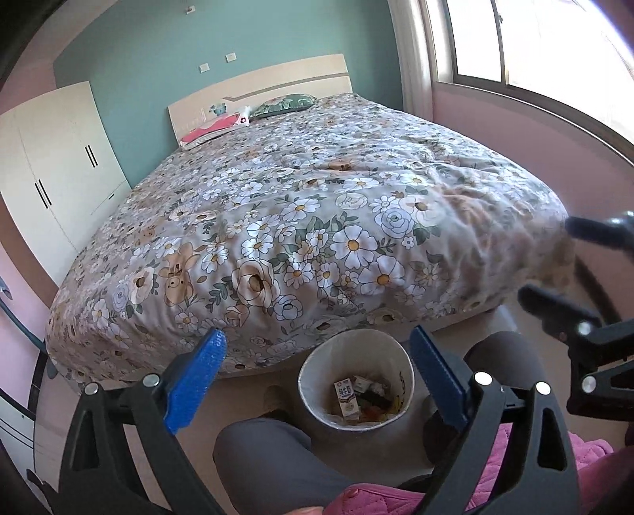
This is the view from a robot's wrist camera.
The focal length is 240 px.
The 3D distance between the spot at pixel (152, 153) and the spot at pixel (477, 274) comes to 292.5 cm.
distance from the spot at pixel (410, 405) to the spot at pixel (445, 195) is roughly 61.2 cm
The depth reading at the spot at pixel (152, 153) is 198.8 cm.
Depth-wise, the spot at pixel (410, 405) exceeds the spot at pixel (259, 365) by 9.8 cm.
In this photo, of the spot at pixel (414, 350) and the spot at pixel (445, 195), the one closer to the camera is the spot at pixel (414, 350).
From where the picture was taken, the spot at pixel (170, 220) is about 62.8 cm away.
